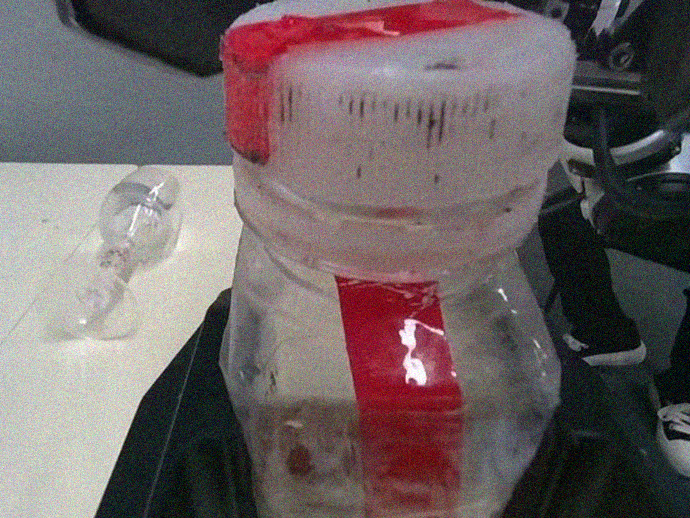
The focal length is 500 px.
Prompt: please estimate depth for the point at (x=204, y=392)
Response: approximately 6.4 centimetres

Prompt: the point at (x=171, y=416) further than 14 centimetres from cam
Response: no

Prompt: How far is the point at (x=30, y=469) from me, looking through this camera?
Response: approximately 27.2 centimetres

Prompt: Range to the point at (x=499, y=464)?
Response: approximately 6.3 centimetres

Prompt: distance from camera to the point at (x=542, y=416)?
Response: approximately 6.2 centimetres

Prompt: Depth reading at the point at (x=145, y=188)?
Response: approximately 40.2 centimetres

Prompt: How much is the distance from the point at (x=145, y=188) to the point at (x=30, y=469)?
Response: approximately 21.9 centimetres

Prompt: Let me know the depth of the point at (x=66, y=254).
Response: approximately 42.6 centimetres

